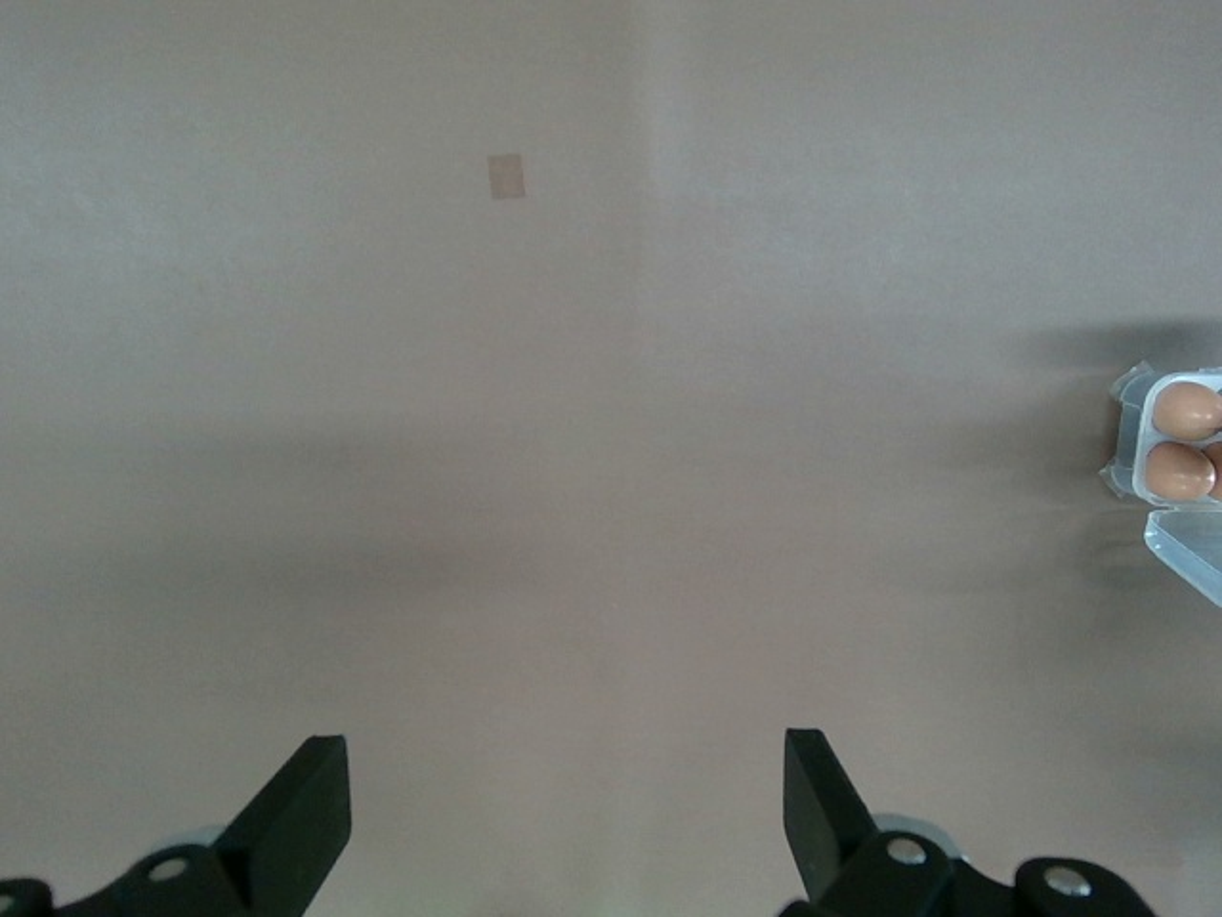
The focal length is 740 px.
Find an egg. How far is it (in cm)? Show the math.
Position in the image: (1186, 409)
Edge pixels: (1187, 383), (1187, 440)
Apparent size = 440 - 383 = 57 px
Physical size ≈ 4.1 cm
Distance = focal length · physical size / apparent size = 740 · 4.1 / 57 = 53.2 cm
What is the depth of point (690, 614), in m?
0.59
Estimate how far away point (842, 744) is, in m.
0.62
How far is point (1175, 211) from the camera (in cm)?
53.9
